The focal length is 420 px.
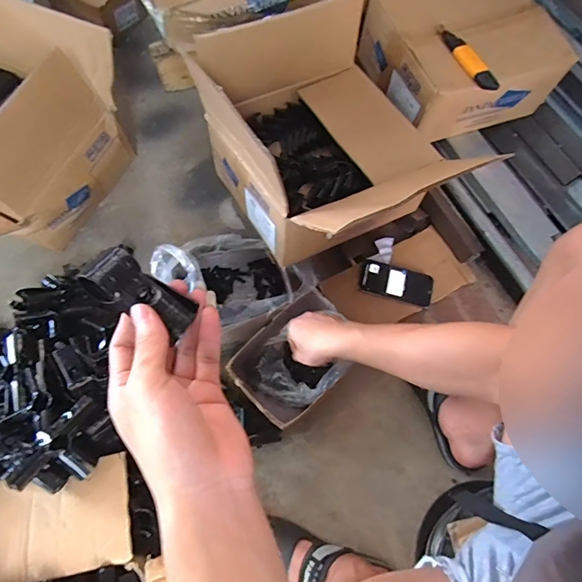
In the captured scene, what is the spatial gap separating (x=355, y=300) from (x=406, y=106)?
394mm

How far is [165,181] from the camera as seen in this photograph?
3.036ft

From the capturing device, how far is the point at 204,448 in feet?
0.794

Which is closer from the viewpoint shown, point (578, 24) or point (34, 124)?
point (34, 124)

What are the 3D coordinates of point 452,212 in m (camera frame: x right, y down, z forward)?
(0.333, -0.161, 0.858)

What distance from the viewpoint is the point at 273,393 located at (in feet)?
2.322

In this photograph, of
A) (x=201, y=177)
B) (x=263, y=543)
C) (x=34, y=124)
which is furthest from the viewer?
(x=201, y=177)

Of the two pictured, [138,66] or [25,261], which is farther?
[138,66]

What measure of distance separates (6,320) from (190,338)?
2.200ft

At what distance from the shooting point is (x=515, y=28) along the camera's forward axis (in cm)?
82.2

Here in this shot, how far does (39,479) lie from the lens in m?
0.554

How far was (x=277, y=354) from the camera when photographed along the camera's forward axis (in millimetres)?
733

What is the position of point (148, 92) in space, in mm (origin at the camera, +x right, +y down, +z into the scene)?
(-363, -507, 1059)

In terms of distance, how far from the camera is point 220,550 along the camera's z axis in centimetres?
22.5

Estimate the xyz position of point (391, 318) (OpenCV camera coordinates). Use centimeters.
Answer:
(19.5, 5.3, 80.6)

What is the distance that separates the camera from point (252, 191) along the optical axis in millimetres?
695

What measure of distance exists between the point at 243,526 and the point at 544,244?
0.787m

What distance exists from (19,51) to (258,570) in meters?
1.024

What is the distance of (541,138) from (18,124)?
102.9 centimetres

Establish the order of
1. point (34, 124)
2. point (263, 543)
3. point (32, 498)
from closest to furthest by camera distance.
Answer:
point (263, 543) < point (32, 498) < point (34, 124)

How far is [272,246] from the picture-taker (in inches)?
28.87

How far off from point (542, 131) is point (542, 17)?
0.222m
